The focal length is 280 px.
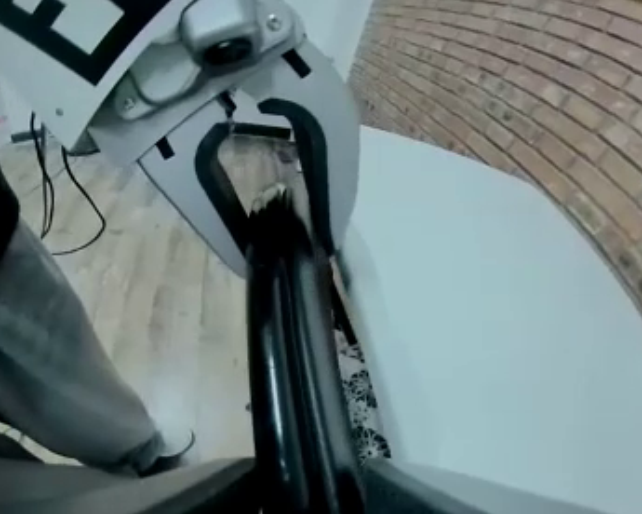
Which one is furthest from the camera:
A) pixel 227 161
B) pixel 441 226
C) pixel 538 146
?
pixel 227 161

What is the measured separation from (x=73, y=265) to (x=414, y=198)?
1.318 m

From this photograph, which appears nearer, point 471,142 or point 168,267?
point 471,142

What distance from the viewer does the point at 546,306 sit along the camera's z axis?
0.253m

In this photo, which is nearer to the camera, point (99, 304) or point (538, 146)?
point (538, 146)

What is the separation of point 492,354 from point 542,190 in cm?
65.8

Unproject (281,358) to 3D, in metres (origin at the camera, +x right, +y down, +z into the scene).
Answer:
(-0.016, 0.042, 0.111)

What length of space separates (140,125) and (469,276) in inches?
10.48

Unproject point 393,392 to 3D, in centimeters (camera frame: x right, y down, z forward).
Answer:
(4.2, 7.4, 14.3)

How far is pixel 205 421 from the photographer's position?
28.11 inches

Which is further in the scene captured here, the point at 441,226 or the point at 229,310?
the point at 229,310

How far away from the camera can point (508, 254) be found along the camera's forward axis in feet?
0.997

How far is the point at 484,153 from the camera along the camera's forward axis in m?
0.808

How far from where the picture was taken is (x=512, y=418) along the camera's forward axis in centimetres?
14.8

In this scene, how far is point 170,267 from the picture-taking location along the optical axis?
109.1 centimetres

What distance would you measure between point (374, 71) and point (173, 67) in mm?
1797

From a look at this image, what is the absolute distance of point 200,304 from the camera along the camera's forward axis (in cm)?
100.7

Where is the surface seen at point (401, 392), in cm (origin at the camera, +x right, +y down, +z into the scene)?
(4.7, 7.5, 14.4)

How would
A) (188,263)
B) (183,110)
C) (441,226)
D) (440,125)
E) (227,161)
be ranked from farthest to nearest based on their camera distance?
1. (227,161)
2. (188,263)
3. (440,125)
4. (441,226)
5. (183,110)

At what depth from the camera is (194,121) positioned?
0.123m

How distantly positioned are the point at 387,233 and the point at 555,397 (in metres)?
0.198

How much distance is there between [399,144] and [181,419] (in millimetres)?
899

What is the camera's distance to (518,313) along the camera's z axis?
0.228 m
